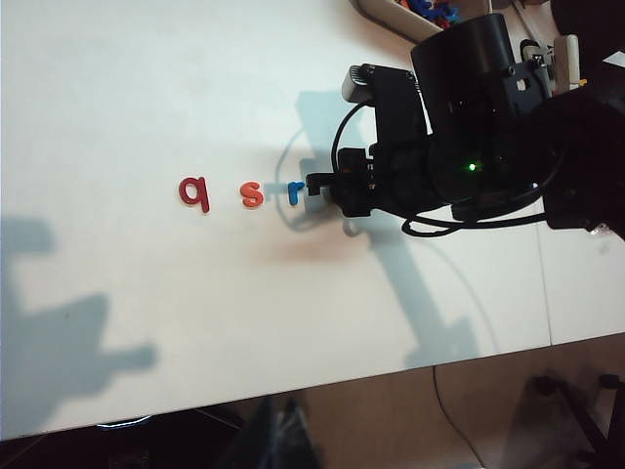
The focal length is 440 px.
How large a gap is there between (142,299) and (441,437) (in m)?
1.27

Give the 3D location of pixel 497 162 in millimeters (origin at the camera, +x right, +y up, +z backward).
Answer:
(106, 44, -266)

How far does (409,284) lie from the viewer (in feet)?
1.64

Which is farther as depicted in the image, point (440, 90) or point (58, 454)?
point (58, 454)

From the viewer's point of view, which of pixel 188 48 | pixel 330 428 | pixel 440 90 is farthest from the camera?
pixel 330 428

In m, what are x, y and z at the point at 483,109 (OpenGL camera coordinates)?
(0.100, 0.077, -0.273)

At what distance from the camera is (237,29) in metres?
0.44

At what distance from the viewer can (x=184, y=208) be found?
0.39 meters

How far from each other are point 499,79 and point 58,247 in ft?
1.09

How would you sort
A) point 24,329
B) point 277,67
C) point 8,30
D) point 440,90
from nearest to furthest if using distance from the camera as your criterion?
point 440,90
point 24,329
point 8,30
point 277,67

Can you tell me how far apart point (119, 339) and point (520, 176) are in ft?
1.03

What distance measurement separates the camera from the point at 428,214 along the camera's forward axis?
52.9cm

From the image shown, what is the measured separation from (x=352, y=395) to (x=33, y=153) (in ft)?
3.60

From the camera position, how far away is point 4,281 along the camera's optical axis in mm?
324

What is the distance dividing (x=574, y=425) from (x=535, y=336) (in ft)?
4.58

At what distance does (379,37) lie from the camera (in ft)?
1.74

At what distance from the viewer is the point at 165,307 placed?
37.3 centimetres

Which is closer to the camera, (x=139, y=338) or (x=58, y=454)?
(x=139, y=338)

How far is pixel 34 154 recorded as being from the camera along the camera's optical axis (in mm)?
344

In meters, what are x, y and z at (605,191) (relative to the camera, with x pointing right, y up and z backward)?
(0.142, 0.022, -0.222)

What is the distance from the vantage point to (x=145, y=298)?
0.37m

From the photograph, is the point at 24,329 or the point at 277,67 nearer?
the point at 24,329

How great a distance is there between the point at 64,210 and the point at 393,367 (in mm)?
342
